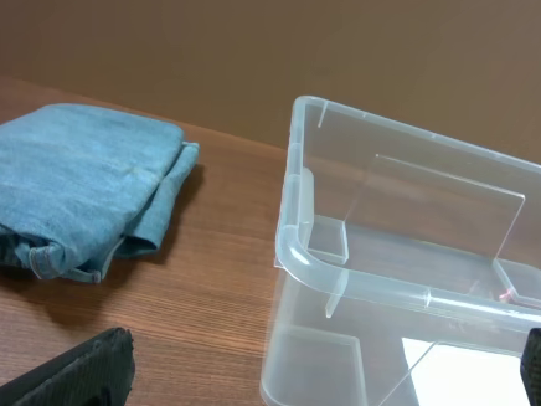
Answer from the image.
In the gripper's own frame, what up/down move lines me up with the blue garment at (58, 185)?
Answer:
It's 5.1 cm down.
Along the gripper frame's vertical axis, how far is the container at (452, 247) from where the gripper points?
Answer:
It's 19.4 cm down in the gripper's frame.
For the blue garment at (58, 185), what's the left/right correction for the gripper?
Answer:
21.2 cm to the left, more or less.
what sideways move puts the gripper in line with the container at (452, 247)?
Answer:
14.9 cm to the right, more or less.
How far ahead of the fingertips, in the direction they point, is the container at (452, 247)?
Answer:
35.6 cm from the fingertips.
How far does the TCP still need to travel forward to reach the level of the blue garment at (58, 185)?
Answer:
21.5 cm along the approach axis.
